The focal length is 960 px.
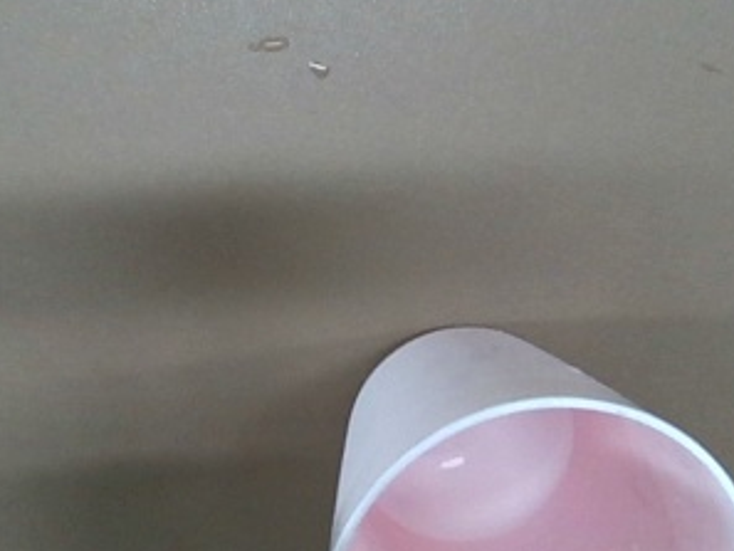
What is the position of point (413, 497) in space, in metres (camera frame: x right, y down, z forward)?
(0.011, 0.055, 0.241)

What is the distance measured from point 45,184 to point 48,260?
1.9cm

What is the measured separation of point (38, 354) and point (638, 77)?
6.30 inches

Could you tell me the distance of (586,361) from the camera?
0.245m

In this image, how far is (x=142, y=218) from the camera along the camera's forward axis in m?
0.227

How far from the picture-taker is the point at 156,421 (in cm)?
23.8

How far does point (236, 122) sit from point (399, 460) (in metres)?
0.101

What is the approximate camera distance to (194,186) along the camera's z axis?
0.744ft

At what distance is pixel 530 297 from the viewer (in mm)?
240

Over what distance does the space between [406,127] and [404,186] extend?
14 mm

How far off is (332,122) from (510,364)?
7.3 centimetres

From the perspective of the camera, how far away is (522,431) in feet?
0.788

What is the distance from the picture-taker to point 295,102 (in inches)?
8.86

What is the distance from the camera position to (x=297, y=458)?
243 mm

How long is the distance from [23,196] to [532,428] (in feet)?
0.446

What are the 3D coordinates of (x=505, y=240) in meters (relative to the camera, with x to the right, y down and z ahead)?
(0.033, -0.009, 0.237)

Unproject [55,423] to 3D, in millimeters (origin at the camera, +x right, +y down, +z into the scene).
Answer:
(-78, 37, 235)

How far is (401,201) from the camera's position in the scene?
0.232 m
